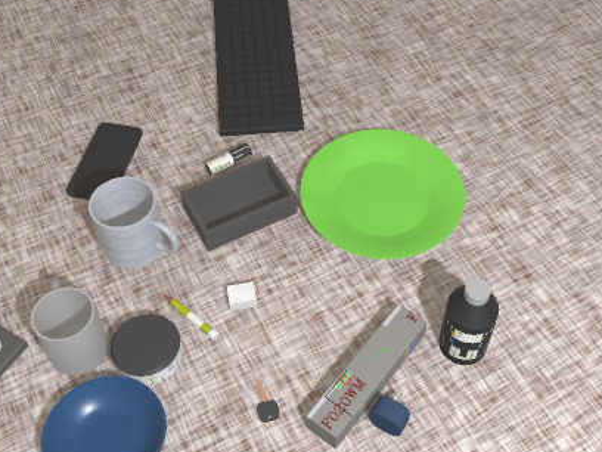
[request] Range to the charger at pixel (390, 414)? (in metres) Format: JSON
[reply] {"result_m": 0.98}
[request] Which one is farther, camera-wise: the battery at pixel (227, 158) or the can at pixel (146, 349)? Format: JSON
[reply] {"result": "battery"}
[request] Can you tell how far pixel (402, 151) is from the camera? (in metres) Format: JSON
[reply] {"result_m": 1.25}
